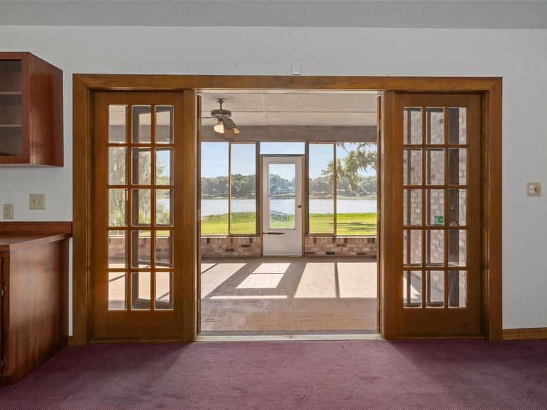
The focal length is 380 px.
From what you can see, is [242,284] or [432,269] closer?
[432,269]

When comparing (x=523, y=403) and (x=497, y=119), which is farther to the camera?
(x=497, y=119)

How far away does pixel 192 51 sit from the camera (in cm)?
305

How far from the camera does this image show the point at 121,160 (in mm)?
3115

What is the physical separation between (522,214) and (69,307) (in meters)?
3.67

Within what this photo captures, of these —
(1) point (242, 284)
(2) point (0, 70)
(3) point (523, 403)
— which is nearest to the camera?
(3) point (523, 403)

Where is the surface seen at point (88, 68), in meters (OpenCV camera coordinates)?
(-1.44, -1.07, 3.03)

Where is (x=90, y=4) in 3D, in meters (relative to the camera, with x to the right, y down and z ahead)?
(-1.28, -1.41, 2.72)

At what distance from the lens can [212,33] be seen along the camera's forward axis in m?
3.06

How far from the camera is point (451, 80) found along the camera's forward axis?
3.03 m

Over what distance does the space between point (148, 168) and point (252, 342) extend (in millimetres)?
1630

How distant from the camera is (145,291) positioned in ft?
10.2

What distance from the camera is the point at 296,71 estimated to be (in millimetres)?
3038

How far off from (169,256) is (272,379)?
1.27 m

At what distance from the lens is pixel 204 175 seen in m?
7.89

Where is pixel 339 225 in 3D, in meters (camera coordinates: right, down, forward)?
(1.34, 0.41, 7.77)

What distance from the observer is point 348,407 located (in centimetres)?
213

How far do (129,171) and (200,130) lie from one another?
0.66 metres

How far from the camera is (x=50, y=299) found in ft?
9.26

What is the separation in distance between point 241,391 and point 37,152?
2.13m

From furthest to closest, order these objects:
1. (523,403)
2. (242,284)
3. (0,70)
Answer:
(242,284) > (0,70) > (523,403)

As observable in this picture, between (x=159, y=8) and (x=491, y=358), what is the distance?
348 centimetres

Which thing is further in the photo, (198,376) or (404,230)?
(404,230)
